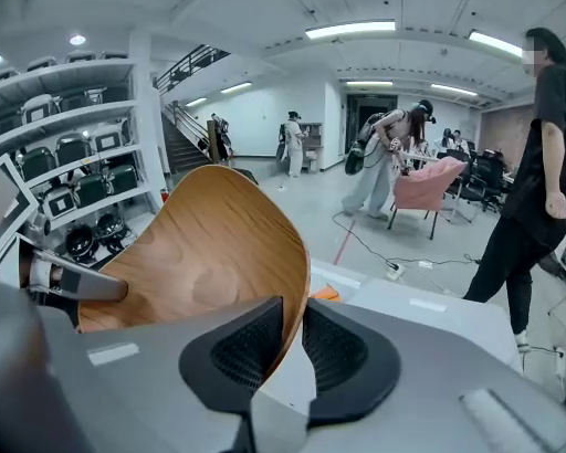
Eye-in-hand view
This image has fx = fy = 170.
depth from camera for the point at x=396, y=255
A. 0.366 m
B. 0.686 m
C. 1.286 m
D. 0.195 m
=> C.
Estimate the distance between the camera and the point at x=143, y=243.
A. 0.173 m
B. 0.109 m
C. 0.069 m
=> A.
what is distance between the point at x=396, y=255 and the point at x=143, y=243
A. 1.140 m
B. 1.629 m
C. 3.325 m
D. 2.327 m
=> B.
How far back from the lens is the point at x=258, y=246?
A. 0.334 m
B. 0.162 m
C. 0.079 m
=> B.
